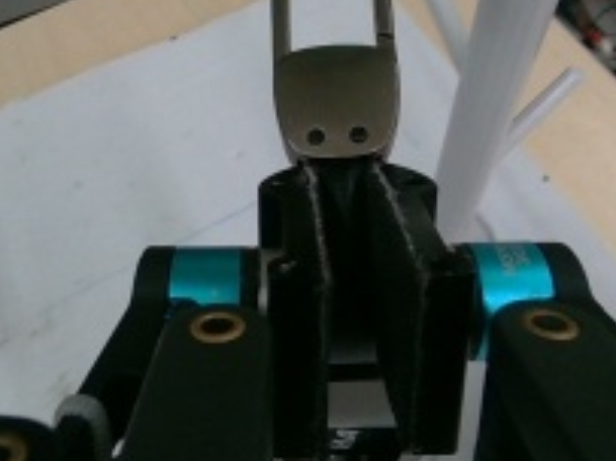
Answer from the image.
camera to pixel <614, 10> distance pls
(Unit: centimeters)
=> around 117.0 cm
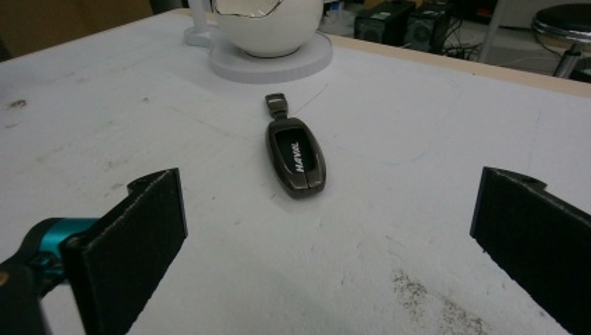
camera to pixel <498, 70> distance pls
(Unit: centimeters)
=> around 35.5 cm
